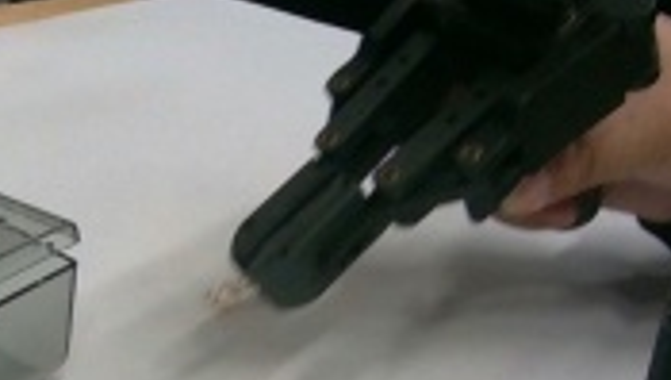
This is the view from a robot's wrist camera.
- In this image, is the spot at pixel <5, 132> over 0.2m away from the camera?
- yep
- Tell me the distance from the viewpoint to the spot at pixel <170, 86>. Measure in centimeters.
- approx. 51.4cm
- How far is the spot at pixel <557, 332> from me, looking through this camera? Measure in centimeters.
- approx. 33.9cm
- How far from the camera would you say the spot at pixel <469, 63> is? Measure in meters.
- approx. 0.262m
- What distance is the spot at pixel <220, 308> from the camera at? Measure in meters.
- approx. 0.300m
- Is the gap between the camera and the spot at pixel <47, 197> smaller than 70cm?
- yep
